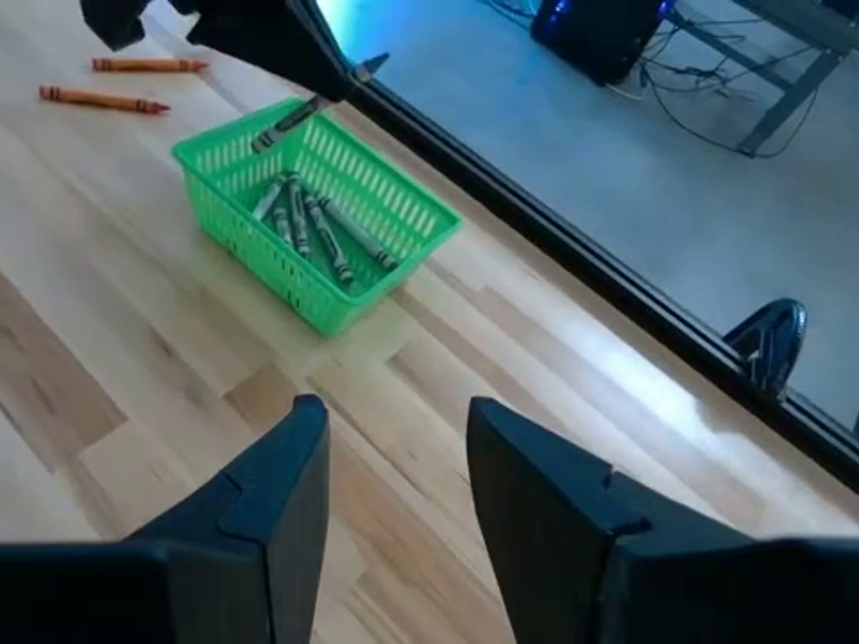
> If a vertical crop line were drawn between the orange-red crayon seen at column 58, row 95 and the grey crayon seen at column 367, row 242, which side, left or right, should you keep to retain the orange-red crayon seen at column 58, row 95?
left
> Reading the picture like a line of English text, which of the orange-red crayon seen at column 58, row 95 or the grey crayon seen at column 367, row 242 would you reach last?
the grey crayon
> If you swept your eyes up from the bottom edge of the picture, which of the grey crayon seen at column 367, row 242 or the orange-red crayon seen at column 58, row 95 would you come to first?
the grey crayon
